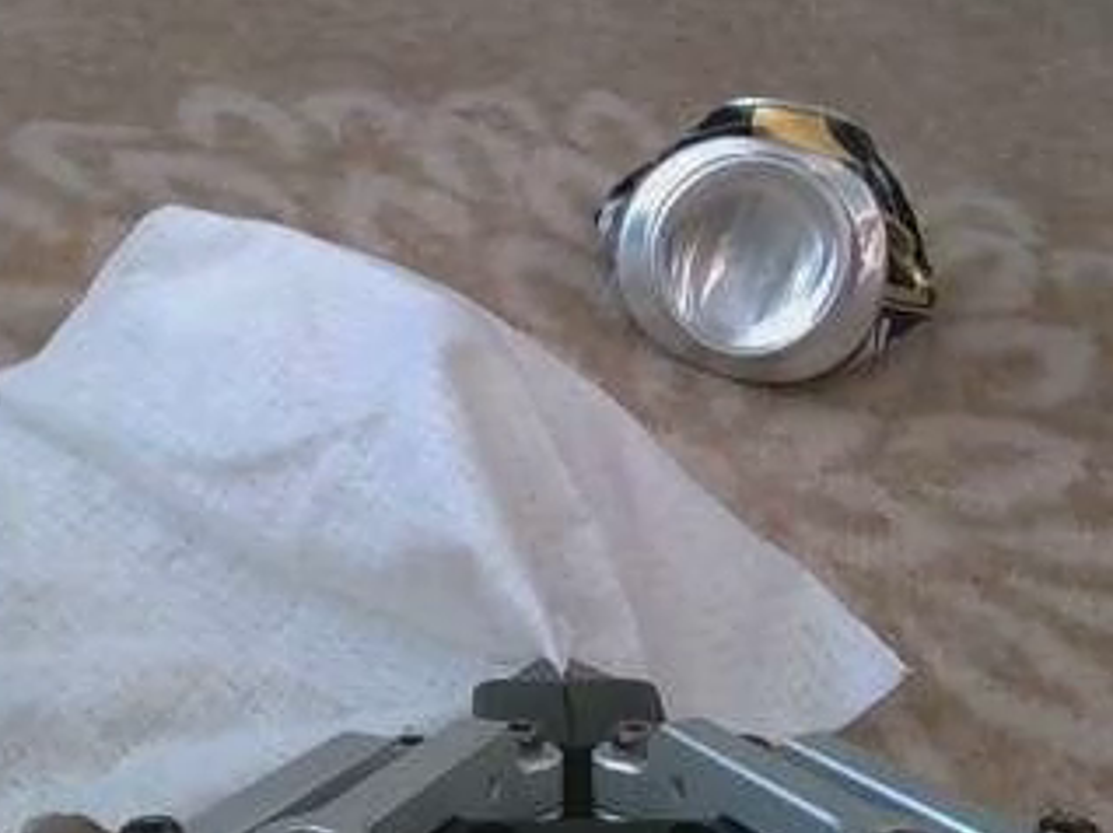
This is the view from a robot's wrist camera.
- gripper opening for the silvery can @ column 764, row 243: 3.1 inches
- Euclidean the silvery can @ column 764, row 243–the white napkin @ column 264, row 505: 5.8 inches
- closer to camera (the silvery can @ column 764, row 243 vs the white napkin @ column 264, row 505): The white napkin
